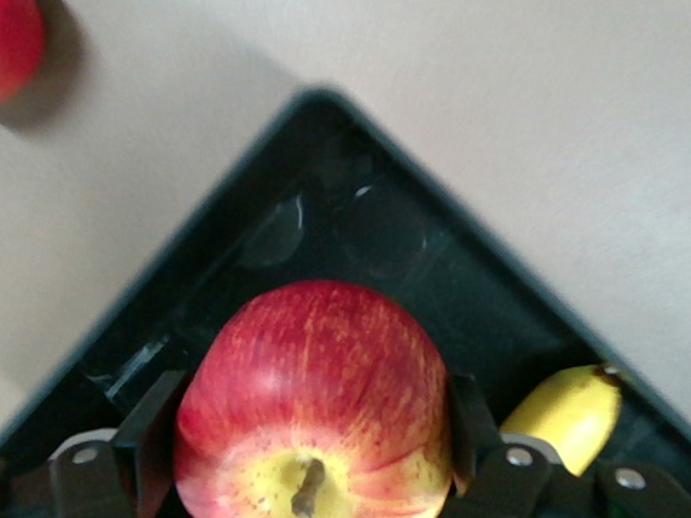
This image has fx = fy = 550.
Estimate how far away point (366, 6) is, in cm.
27.6
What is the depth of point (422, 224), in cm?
28.7
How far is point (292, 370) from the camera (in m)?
0.125
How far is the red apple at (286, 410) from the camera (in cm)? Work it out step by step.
True span ≈ 6.6 cm
Edge pixels: (178, 410), (448, 410)
Span in pixels = 448 - 178 = 270 px
Depth = focal length × true span / span in pixels = 550 × 6.6 / 270 = 13.4 cm
